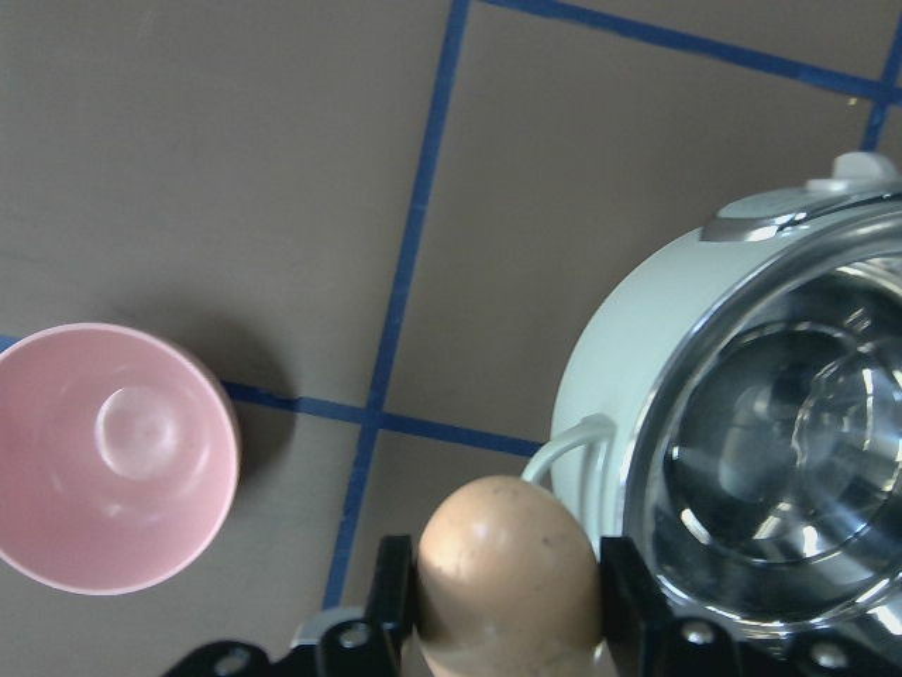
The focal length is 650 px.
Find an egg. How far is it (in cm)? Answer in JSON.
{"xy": [509, 584], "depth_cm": 13.4}
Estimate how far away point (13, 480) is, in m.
0.326
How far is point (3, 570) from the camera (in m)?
0.370
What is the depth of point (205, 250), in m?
0.353
